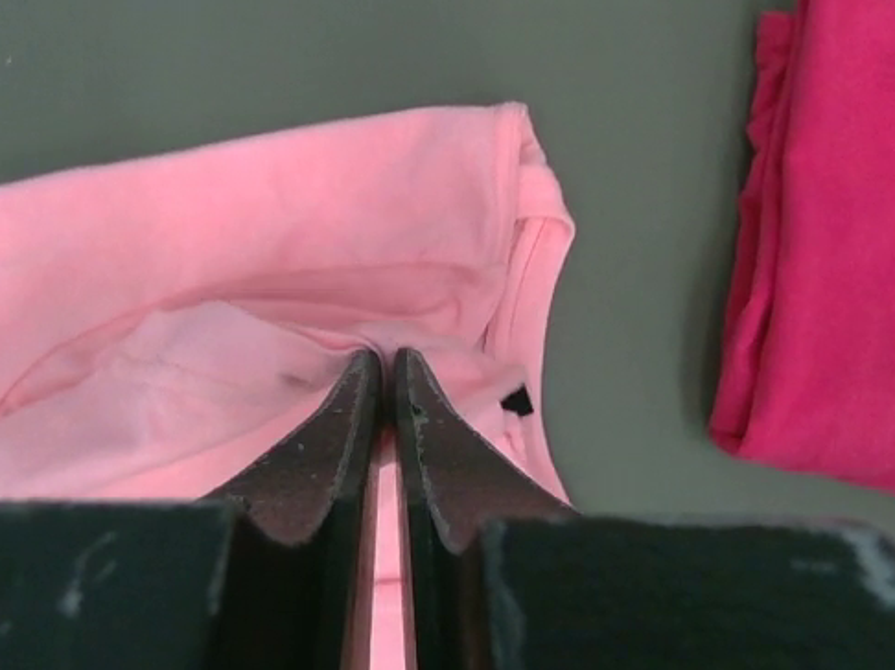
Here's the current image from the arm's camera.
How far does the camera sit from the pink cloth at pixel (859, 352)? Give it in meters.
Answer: About 0.257m
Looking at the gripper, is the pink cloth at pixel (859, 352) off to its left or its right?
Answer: Right
